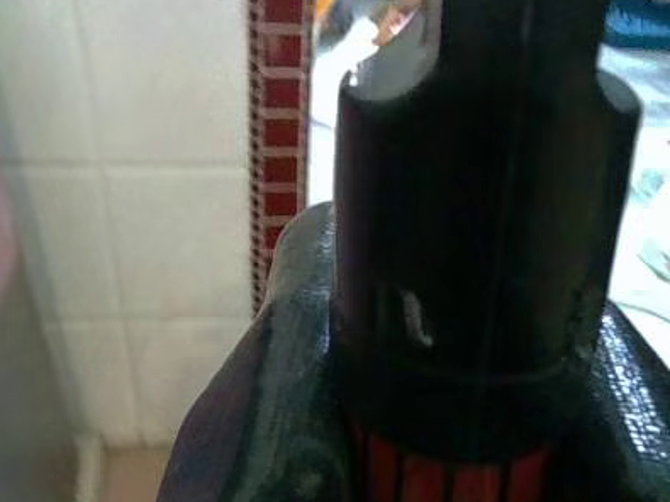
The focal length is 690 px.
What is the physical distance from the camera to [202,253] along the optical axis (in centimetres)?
90.5

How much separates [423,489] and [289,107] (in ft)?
2.517

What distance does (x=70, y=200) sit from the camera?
2.806 feet

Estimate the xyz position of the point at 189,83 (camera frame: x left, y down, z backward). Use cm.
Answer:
(16.5, -18.8, -78.7)

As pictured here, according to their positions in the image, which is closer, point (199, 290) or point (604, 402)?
point (604, 402)

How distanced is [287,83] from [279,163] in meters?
0.100

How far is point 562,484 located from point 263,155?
2.589 ft

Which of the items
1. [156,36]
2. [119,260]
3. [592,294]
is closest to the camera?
[592,294]

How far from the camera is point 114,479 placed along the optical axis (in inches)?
40.78

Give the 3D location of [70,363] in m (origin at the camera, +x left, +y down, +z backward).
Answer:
(0.366, 0.157, -0.984)

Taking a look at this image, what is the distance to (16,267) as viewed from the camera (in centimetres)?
74.0

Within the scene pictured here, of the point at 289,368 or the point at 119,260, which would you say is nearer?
the point at 289,368

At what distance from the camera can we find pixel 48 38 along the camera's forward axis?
75.0 cm

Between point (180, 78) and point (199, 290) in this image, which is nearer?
point (180, 78)

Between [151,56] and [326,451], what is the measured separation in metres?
0.774

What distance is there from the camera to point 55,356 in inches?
38.44

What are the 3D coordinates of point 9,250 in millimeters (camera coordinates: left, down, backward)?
(327, -1, -715)

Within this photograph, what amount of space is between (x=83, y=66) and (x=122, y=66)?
0.041 m

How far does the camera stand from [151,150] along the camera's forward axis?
2.714ft

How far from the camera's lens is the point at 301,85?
79.0cm

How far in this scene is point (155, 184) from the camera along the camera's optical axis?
0.850m

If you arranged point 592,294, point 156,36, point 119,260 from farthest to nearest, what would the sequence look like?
point 119,260
point 156,36
point 592,294
